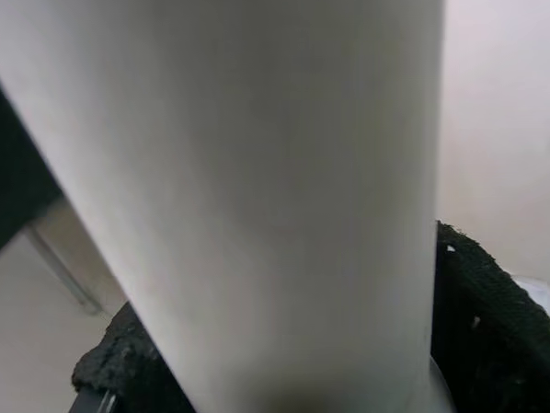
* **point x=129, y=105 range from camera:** 0.048 metres
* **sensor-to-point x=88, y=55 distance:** 0.046 metres
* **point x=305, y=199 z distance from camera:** 0.054 metres
